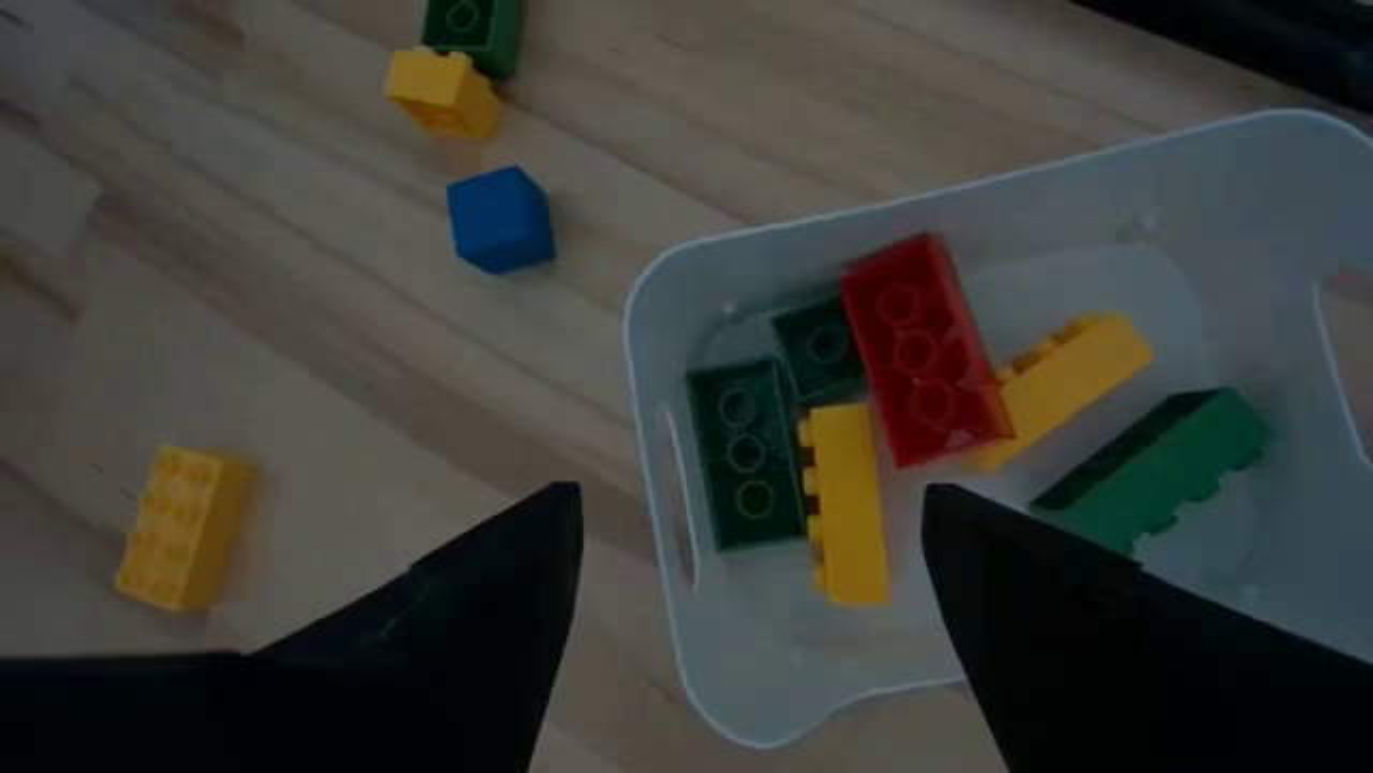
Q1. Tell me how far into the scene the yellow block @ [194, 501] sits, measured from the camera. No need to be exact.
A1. Looks like 28cm.

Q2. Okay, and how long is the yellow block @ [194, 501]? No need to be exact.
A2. Around 7cm long.

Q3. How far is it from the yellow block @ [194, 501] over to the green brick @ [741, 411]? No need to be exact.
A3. approx 23cm

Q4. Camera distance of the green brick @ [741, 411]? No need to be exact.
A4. 25cm from the camera.

